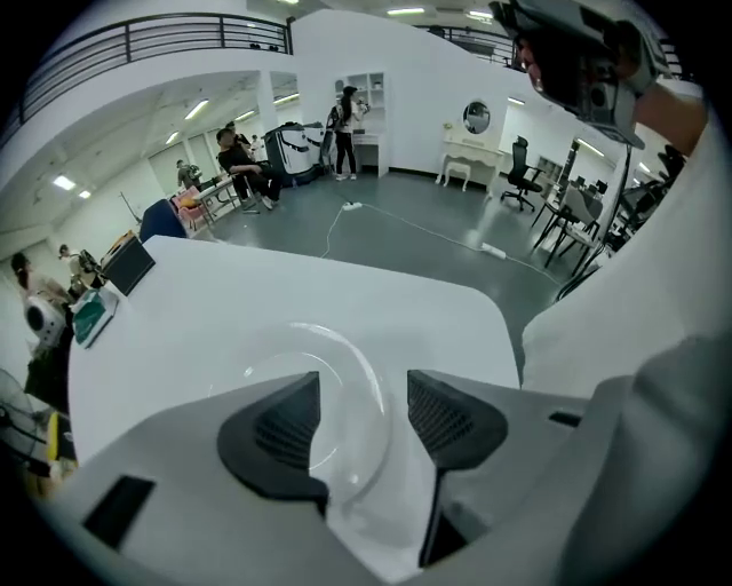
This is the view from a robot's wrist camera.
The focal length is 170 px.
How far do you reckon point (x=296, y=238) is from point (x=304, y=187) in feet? 5.7 ft
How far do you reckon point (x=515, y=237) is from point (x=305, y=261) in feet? 7.8 ft
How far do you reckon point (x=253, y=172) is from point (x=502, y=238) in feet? 10.2 ft
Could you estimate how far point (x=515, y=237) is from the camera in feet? 5.2 ft
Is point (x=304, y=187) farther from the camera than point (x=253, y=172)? yes
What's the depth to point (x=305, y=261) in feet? 0.8 ft
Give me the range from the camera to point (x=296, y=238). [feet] 5.7 ft
